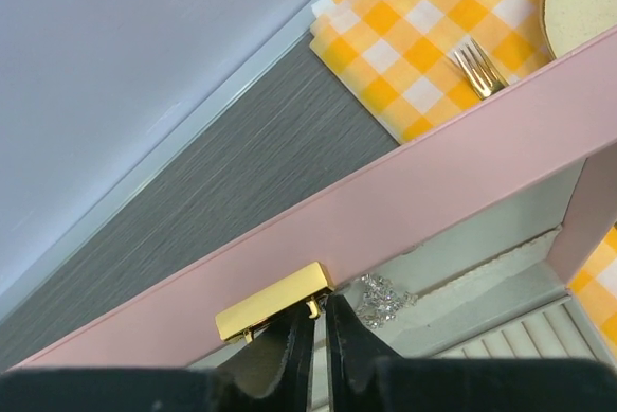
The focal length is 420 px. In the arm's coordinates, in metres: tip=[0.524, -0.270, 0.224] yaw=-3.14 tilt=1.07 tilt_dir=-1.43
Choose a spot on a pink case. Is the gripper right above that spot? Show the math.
Pink case: pixel (594, 106)
Where the gripper would land: (318, 297)
Error right in the picture ≈ 0.080 m
Error up in the picture ≈ 0.043 m
Picture right, in the arm's axes = (cos(yaw), sin(yaw)) = (cos(-3.14), sin(-3.14)) = (-1.000, -0.002)
Picture up, in the arm's axes = (-sin(yaw), cos(yaw)) = (0.002, -1.000)
Move = error right * picture right + error up * picture up = 0.080 * (-1.000, -0.002) + 0.043 * (0.002, -1.000) = (-0.080, -0.043) m
Goal = tip + move = (0.524, -0.270) + (-0.080, -0.043) = (0.444, -0.313) m
Distance to move = sqrt((-0.080)^2 + (-0.043)^2) = 0.091 m
Lined up (within 0.02 m)? 0.091 >= 0.02, so no
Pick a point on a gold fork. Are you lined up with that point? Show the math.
Gold fork: pixel (476, 65)
Where the gripper would land: (318, 297)
Error right in the picture ≈ 0.086 m
Error up in the picture ≈ 0.198 m
Picture right, in the arm's axes = (cos(yaw), sin(yaw)) = (cos(-3.14), sin(-3.14)) = (-1.000, -0.002)
Picture up, in the arm's axes = (-sin(yaw), cos(yaw)) = (0.002, -1.000)
Move = error right * picture right + error up * picture up = 0.086 * (-1.000, -0.002) + 0.198 * (0.002, -1.000) = (-0.086, -0.198) m
Goal = tip + move = (0.524, -0.270) + (-0.086, -0.198) = (0.438, -0.468) m
Distance to move = sqrt((-0.086)^2 + (-0.198)^2) = 0.216 m
Lined up (within 0.02 m)? 0.216 >= 0.02, so no
